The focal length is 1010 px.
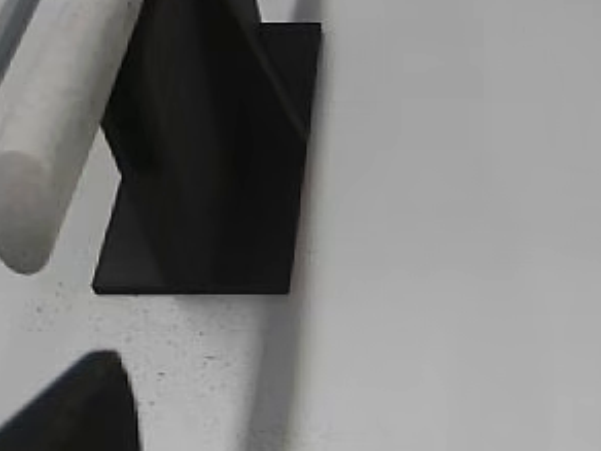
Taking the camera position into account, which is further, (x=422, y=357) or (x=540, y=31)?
(x=540, y=31)

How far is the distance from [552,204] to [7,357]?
22.3 cm

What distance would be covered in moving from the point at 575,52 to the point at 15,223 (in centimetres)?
29.9

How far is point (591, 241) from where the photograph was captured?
39.6cm

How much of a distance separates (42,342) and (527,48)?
251 mm

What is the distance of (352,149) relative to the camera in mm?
443

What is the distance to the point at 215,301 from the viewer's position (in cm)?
40.3

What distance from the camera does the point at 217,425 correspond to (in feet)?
1.21

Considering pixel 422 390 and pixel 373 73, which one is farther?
pixel 373 73

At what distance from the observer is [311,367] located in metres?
0.38

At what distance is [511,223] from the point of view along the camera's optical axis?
0.41 meters

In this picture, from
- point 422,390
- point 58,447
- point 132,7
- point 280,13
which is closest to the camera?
point 58,447

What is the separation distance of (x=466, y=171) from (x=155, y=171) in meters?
0.14

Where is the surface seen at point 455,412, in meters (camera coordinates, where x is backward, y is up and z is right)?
(-0.359, -0.067, 0.056)

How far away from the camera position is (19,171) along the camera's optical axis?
0.25 metres

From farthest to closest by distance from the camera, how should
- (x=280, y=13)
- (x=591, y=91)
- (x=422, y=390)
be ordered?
(x=280, y=13), (x=591, y=91), (x=422, y=390)

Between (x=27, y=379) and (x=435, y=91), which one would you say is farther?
(x=435, y=91)

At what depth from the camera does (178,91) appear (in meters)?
0.35

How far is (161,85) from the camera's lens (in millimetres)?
336

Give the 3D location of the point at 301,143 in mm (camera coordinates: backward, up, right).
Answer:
(-441, 36, 1)

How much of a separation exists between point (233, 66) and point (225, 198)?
0.05m

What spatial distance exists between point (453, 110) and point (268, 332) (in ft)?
0.45

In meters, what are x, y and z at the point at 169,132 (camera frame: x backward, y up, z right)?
(-0.345, 0.031, -0.044)
